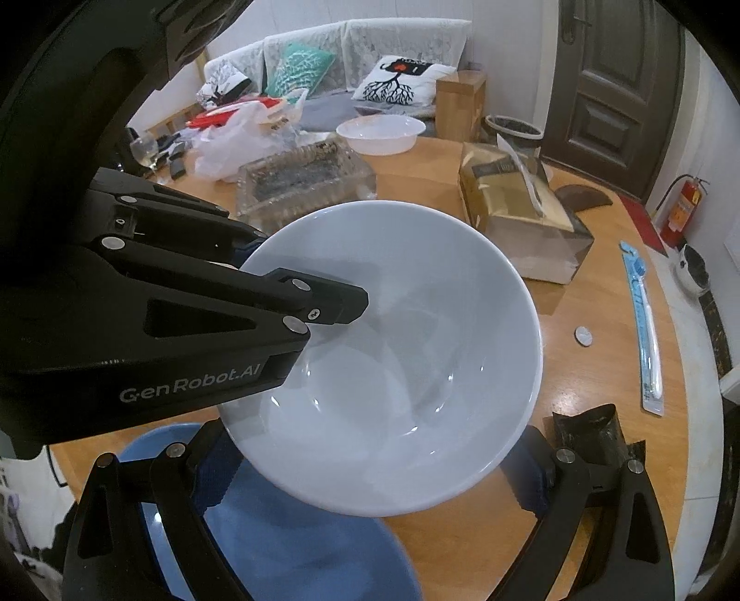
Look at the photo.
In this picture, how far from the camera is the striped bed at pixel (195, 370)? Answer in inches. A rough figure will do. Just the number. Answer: Not in frame
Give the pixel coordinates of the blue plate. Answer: (277, 531)
